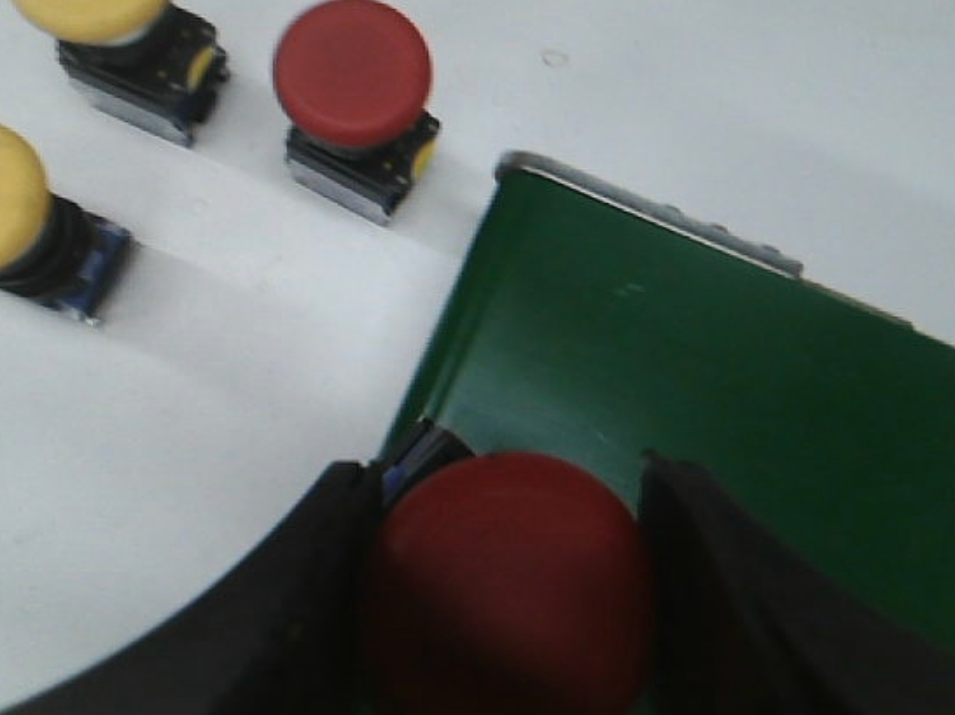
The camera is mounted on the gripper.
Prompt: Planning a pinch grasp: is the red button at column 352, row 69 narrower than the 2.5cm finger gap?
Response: no

